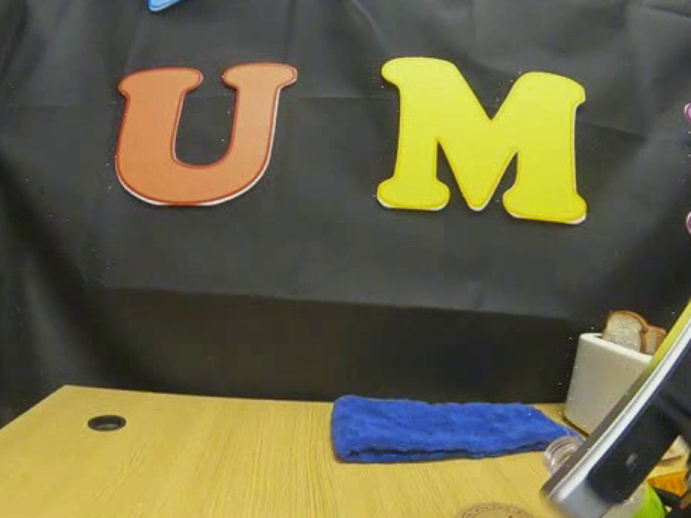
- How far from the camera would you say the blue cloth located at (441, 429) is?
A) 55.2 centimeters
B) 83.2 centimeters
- A
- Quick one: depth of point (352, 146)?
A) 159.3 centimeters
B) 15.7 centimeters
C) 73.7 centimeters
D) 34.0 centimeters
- C
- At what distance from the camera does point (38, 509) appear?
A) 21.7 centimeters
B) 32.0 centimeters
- B
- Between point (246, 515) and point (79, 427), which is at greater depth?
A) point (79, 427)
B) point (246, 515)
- A
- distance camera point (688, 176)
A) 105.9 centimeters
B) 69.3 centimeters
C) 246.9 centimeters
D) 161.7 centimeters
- B
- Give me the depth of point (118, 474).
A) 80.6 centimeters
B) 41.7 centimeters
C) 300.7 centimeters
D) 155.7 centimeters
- B
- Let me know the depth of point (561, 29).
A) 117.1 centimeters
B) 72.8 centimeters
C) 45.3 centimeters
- B
